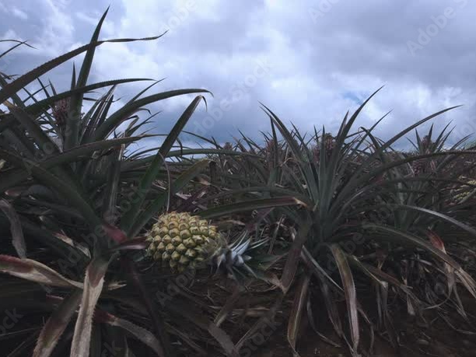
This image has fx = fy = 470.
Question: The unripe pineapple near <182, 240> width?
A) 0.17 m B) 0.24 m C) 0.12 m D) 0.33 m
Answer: C) 0.12 m

